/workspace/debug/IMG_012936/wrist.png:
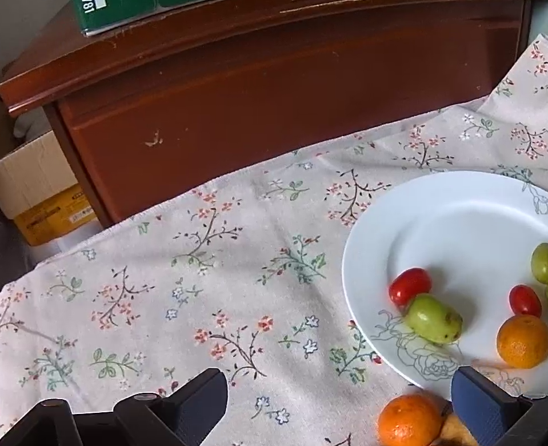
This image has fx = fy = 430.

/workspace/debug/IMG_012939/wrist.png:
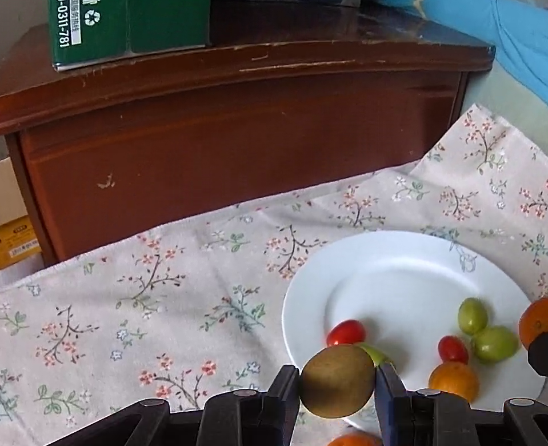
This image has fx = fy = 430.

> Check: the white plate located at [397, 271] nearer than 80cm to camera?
Yep.
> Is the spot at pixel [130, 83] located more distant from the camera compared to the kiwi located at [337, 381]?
Yep.
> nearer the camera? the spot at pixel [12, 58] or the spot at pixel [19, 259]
The spot at pixel [12, 58].
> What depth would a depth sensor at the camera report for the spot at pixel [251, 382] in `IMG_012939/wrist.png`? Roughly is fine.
27cm.
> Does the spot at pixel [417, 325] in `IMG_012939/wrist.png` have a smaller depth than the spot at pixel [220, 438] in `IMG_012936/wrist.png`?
Nope.
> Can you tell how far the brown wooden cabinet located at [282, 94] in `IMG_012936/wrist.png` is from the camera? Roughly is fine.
34cm.
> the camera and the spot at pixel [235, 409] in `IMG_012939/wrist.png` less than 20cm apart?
Yep.
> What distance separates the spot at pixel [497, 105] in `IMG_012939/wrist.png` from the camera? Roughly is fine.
42cm.
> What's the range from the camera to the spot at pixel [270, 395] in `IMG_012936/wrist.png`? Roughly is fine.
24cm.
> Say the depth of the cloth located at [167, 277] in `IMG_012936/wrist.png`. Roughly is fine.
32cm.
